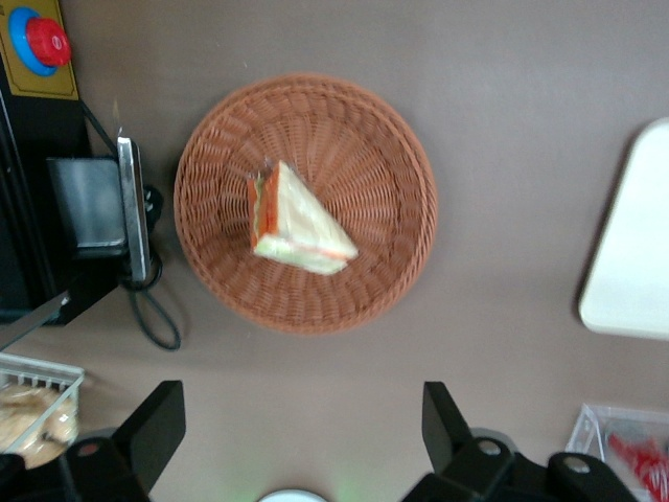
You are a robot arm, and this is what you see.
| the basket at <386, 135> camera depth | 42.9cm. |
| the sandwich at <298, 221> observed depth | 40.5cm. |
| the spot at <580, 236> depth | 50.6cm. |
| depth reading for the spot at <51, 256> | 41.0cm. |
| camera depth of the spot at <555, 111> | 45.9cm. |
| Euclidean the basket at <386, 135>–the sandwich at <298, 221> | 13.2cm. |
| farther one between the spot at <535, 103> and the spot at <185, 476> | The spot at <185, 476>. |
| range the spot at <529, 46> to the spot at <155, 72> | 41.5cm. |
